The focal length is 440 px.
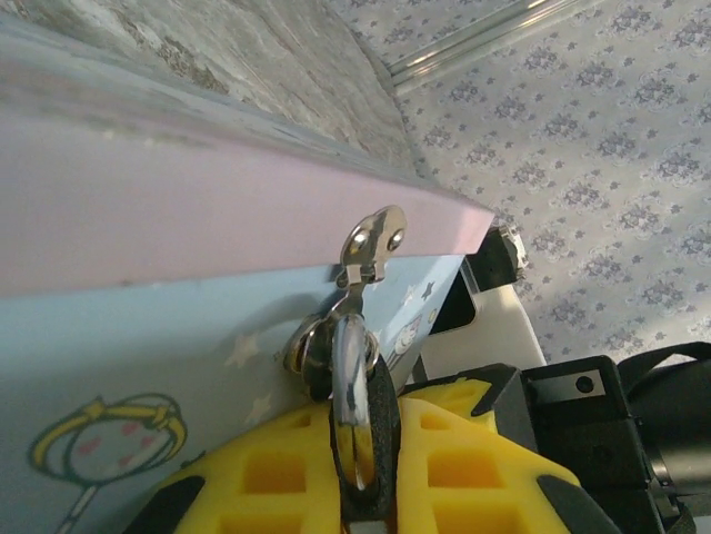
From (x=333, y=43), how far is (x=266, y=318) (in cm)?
54.5

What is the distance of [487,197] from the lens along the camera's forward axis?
0.738 m

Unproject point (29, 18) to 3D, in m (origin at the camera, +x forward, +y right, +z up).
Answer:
(0.203, -0.155, 0.117)

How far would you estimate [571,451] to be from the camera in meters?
0.151

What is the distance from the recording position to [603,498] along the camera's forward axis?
141mm

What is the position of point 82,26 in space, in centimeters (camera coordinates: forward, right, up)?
(22.6, -14.6, 12.7)

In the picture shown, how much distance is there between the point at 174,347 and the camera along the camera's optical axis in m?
0.057

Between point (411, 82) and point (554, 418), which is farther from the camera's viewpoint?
point (411, 82)

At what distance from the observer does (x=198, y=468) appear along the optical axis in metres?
0.066

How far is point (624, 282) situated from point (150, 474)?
2.347 ft

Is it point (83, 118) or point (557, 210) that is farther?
point (557, 210)

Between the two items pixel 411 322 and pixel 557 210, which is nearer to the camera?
pixel 411 322

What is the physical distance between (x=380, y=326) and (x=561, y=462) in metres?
0.096

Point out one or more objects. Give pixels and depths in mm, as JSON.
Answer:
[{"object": "thin silvery shackle", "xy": [348, 367], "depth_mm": 71}, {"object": "padlock", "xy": [372, 445], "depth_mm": 68}]

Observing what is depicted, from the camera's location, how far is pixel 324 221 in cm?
6.5

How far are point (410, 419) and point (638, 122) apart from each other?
0.721 m

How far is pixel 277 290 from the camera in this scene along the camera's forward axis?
69 millimetres

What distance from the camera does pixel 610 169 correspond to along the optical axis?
65.1cm
